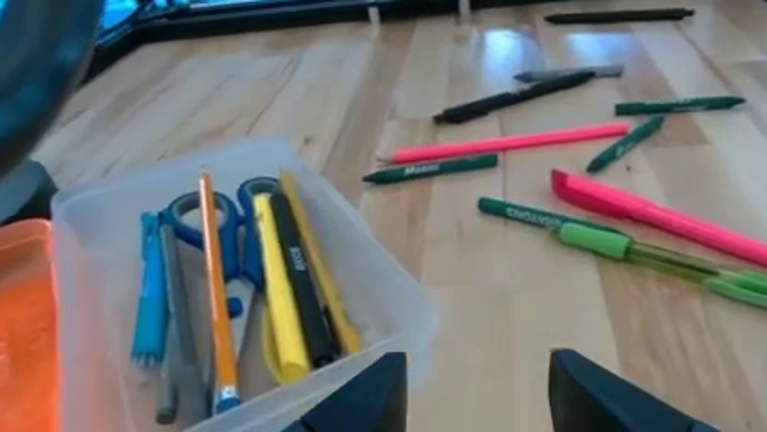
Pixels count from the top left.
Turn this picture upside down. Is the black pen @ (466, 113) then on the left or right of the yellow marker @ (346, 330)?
left

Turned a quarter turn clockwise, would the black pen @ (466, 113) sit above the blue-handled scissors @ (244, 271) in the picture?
no

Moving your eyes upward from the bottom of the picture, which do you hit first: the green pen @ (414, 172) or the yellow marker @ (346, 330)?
the yellow marker

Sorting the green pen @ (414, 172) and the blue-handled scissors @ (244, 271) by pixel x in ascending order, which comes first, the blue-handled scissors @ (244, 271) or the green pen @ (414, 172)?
the blue-handled scissors

